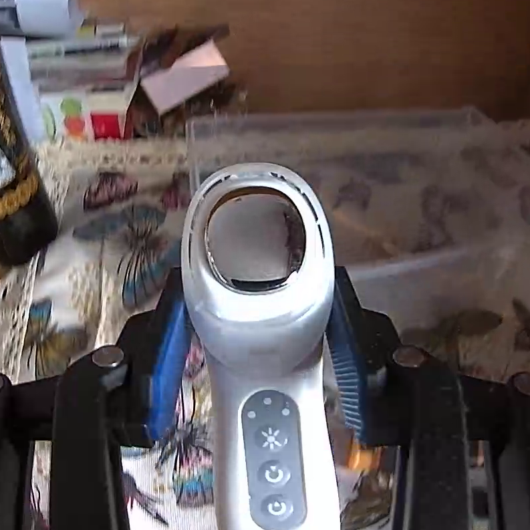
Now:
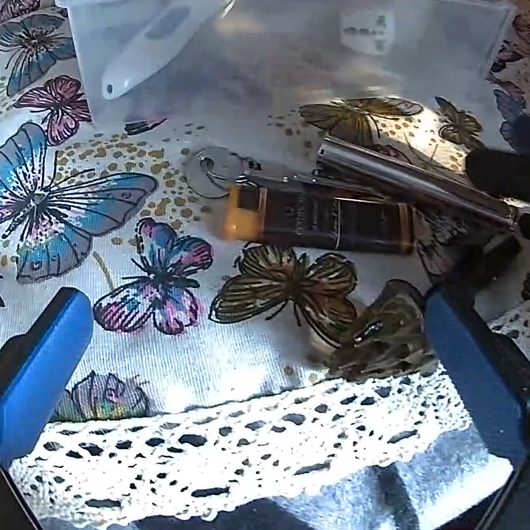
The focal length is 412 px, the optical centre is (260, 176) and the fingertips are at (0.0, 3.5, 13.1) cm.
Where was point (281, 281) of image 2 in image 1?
[388, 499]
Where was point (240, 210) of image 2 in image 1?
[360, 448]
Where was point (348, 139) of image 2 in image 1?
[442, 361]
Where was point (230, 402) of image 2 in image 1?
out of view
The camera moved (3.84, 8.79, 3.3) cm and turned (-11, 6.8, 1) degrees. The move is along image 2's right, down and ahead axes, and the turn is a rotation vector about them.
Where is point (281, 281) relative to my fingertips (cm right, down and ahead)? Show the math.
Match in image 1: (388, 499)
Lens distortion: too large to triangulate
Estimated depth ~ 15.0 cm
Right of the camera = (x - centre x) * depth / focal length = (281 - 260) * 15.0 / 412 = 0.8 cm
Down from the camera = (y - centre y) * depth / focal length = (281 - 176) * 15.0 / 412 = 3.8 cm
From the fingertips = (right, down, depth) - fingertips = (0.8, 3.8, 15.0) - (0.0, 3.5, 13.1) = (0.8, 0.3, 1.9) cm
Between the fingers? no
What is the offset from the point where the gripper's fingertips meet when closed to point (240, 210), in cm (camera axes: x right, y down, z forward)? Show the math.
Match in image 1: (360, 448)
Lens distortion: too large to triangulate
Estimated depth ~ 15.9 cm
Right of the camera = (x - centre x) * depth / focal length = (240 - 260) * 15.9 / 412 = -0.8 cm
Down from the camera = (y - centre y) * depth / focal length = (210 - 176) * 15.9 / 412 = 1.3 cm
From the fingertips = (right, down, depth) - fingertips = (-0.8, 1.3, 15.9) - (0.0, 3.5, 13.1) = (-0.8, -2.2, 2.8) cm
Between the fingers? no
